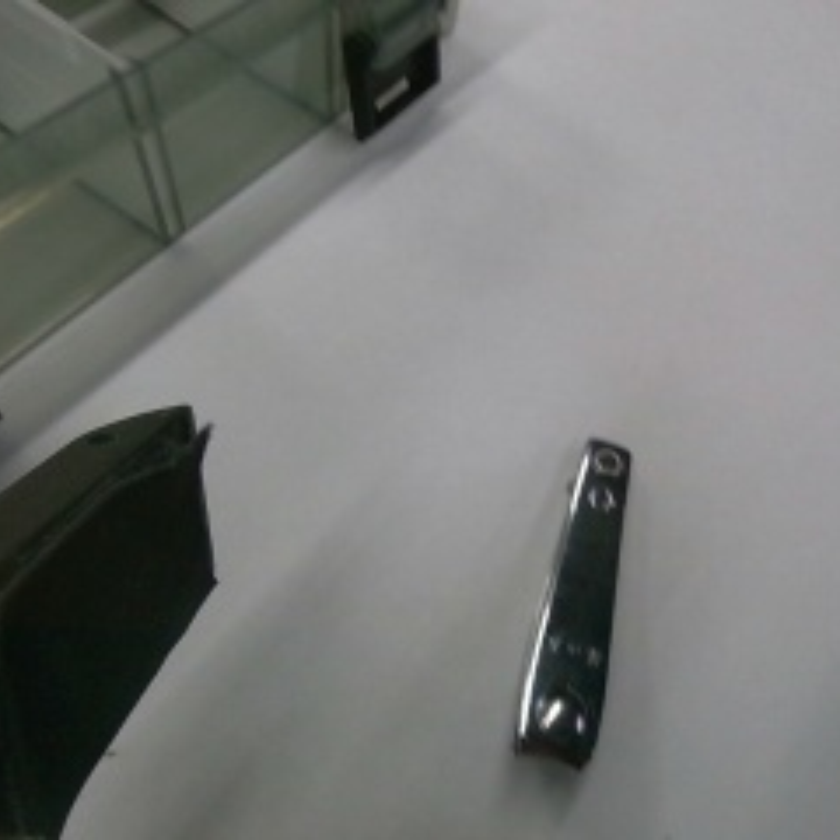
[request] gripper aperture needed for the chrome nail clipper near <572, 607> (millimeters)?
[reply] 12 millimeters
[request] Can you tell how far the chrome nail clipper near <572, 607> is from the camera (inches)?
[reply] 4.8 inches
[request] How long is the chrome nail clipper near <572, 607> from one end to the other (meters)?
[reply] 0.056 meters
